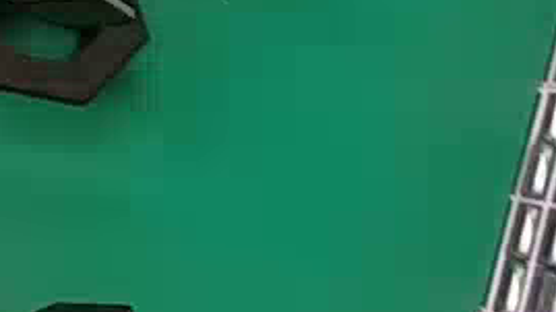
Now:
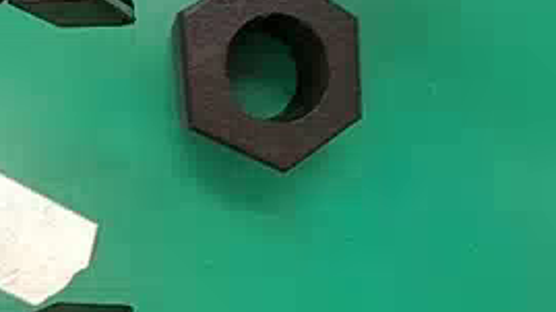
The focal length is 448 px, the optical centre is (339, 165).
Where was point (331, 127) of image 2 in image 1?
[119, 53]
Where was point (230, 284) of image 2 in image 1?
[68, 227]
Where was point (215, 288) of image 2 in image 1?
[54, 235]
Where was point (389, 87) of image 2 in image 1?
[180, 7]
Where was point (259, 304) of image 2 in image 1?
[105, 239]
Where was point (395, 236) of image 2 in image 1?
[224, 147]
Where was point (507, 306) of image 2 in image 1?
[342, 185]
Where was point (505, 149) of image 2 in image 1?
[308, 48]
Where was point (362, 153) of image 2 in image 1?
[170, 76]
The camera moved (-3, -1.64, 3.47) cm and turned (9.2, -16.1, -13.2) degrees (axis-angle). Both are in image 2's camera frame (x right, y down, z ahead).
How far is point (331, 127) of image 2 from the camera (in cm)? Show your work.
Match in image 1: (119, 53)
Lens distortion: small
With the camera's turn undone = (119, 53) rotated by (-9.2, 16.1, 13.2) degrees = (282, 105)
Parallax in x = 282 − 331 = -49 px
Pixels from centre = 282 − 339 = -57 px
Depth = (focal length × move right − pixels from centre × move ahead) / parallax = (448 × (-3) − (-57) × 3.47) / (-49) = (-1344 − (-197.79)) / (-49) = -1146.21 / (-49) = 23.4 cm
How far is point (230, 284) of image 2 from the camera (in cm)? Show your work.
Match in image 1: (68, 227)
Lens distortion: small
With the camera's turn undone = (68, 227) rotated by (-9.2, 16.1, 13.2) degrees = (200, 246)
Parallax in y = 246 − 284 = -38 px
Pixels from centre = 246 − 165 = 81 px
Depth = (focal length × move down − pixels from centre × move ahead) / parallax = (448 × (-1.64) − 81 × 3.47) / (-38) = (-734.72 − 281.07) / (-38) = -1015.79 / (-38) = 26.7 cm
